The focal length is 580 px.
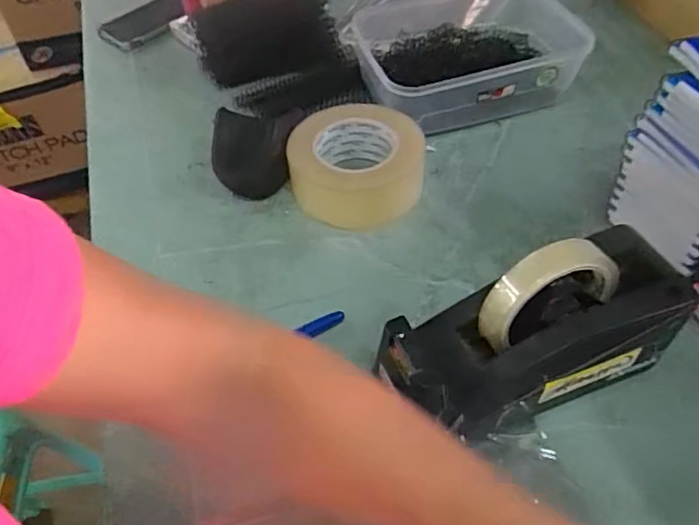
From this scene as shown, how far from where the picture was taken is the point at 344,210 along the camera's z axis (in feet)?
1.80

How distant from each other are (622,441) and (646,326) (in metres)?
0.09

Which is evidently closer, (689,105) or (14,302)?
(14,302)

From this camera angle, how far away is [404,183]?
0.52 metres

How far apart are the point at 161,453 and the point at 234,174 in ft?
0.94

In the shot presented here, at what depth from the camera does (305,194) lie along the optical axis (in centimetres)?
54.0

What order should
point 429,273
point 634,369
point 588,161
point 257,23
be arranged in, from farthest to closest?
1. point 257,23
2. point 588,161
3. point 429,273
4. point 634,369

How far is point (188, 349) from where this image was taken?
0.24 m

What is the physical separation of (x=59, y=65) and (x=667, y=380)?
4.964ft

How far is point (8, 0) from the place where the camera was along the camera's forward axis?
1.38 meters

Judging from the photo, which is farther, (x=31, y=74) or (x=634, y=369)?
(x=31, y=74)

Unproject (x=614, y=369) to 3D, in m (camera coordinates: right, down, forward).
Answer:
(0.186, 0.076, 0.417)

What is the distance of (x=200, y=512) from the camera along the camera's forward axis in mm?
385

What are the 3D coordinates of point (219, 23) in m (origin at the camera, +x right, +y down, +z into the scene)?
(-0.173, -0.313, 0.765)

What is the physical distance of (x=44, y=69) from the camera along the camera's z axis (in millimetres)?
1466

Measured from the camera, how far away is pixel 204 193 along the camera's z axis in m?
0.60

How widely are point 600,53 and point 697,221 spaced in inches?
15.21

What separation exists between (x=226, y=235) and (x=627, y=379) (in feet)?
1.22

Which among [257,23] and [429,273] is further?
[257,23]

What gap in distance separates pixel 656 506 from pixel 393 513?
238 mm

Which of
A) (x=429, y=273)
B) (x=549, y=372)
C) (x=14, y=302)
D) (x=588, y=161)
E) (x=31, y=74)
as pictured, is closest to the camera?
(x=14, y=302)

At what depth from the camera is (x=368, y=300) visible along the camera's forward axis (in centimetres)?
51.4

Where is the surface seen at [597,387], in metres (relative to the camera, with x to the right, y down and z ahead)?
(0.187, 0.095, 0.448)
